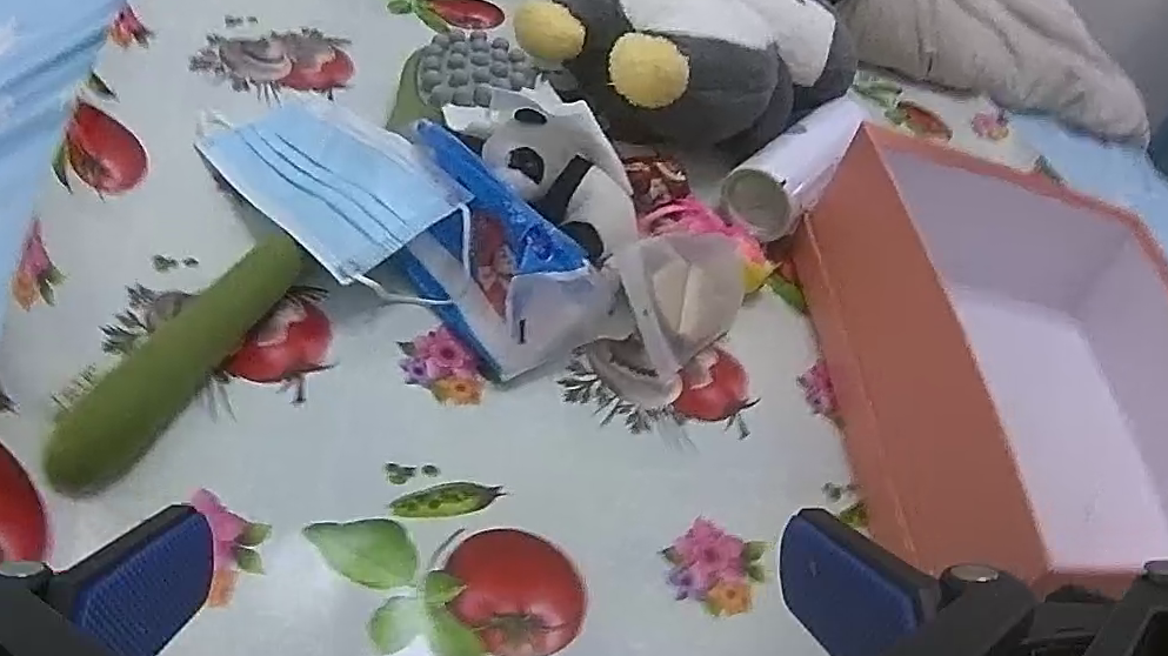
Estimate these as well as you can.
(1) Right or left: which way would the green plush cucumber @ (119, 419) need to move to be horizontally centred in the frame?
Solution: Right.
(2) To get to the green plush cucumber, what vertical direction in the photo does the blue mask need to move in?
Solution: Down.
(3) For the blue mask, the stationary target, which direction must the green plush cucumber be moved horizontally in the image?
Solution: Right.
